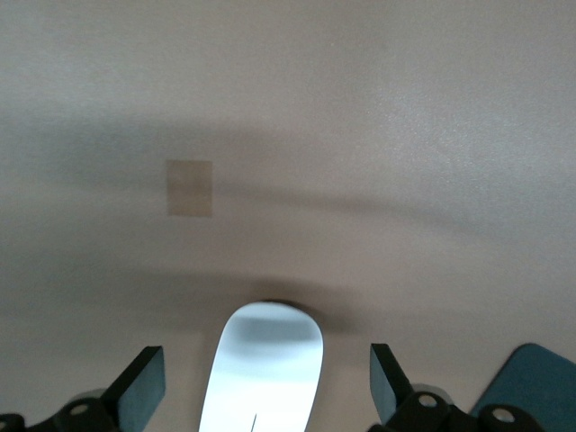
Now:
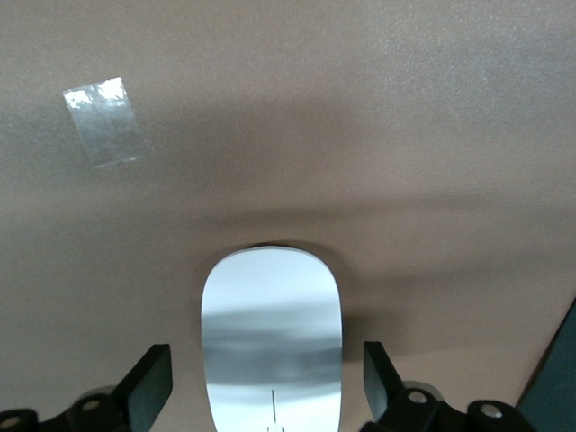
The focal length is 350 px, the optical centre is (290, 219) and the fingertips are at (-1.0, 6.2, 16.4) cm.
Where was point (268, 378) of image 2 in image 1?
[254, 401]
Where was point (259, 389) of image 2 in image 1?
[245, 409]
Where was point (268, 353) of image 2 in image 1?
[259, 383]
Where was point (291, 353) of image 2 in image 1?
[276, 385]
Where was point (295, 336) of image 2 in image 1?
[283, 371]
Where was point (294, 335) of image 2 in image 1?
[283, 371]
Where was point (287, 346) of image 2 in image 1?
[275, 378]
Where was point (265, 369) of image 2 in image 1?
[254, 395]
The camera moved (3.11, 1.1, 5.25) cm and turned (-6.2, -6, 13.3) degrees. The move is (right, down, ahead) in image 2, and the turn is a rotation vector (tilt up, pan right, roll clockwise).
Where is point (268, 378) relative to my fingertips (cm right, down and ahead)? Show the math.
In image 1: (254, 401)
Lens distortion: small
With the camera's turn undone = (254, 401) rotated by (6.2, 6, -13.3) degrees = (328, 355)
Disparity in x = 328 - 268 = 60 px
Pixels from centre = 328 - 290 = 38 px
Depth = (focal length * move right - pixels from centre * move ahead) / disparity = (350 * 3.11 - 38 * 5.25) / 60 = (1088.5 - 199.5) / 60 = 889 / 60 = 14.8 cm
Right of the camera = (x - centre x) * depth / focal length = (268 - 290) * 14.8 / 350 = -0.9 cm
Down from the camera = (y - centre y) * depth / focal length = (378 - 219) * 14.8 / 350 = 6.7 cm
From the fingertips = (right, down, depth) - fingertips = (-0.9, 6.7, 14.8) - (-1.0, 6.2, 16.4) = (0.1, 0.5, -1.6) cm
Between the fingers? yes
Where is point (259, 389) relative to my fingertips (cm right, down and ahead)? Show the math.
In image 1: (245, 409)
Lens distortion: small
With the camera's turn undone = (245, 409) rotated by (6.2, 6, -13.3) degrees = (321, 363)
Disparity in x = 321 - 259 = 62 px
Pixels from centre = 321 - 290 = 31 px
Depth = (focal length * move right - pixels from centre * move ahead) / disparity = (350 * 3.11 - 31 * 5.25) / 62 = (1088.5 - 162.75) / 62 = 925.75 / 62 = 14.9 cm
Right of the camera = (x - centre x) * depth / focal length = (259 - 290) * 14.9 / 350 = -1.3 cm
Down from the camera = (y - centre y) * depth / focal length = (389 - 219) * 14.9 / 350 = 7.2 cm
From the fingertips = (right, down, depth) - fingertips = (-1.3, 7.2, 14.9) - (-1.0, 6.2, 16.4) = (-0.3, 1.0, -1.5) cm
Between the fingers? yes
